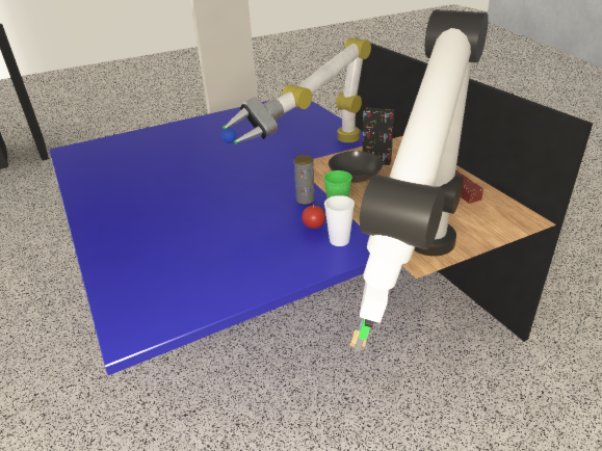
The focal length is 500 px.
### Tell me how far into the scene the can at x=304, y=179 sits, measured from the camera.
1.35 meters.

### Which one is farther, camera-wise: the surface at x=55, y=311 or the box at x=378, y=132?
The surface at x=55, y=311.

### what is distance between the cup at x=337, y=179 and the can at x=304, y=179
0.09 meters.

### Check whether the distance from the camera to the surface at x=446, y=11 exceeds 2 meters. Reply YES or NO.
NO.

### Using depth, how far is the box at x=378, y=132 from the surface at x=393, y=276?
0.86 meters.

